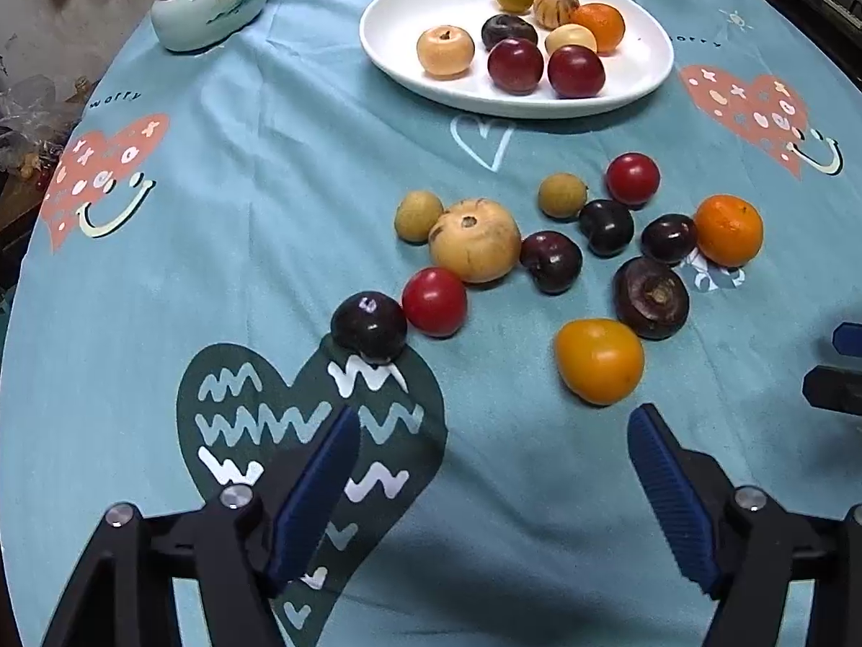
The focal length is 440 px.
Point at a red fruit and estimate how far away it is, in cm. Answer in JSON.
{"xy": [434, 301], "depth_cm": 19.5}
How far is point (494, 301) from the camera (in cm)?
22.1
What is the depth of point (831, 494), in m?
0.17
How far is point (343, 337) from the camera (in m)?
0.19
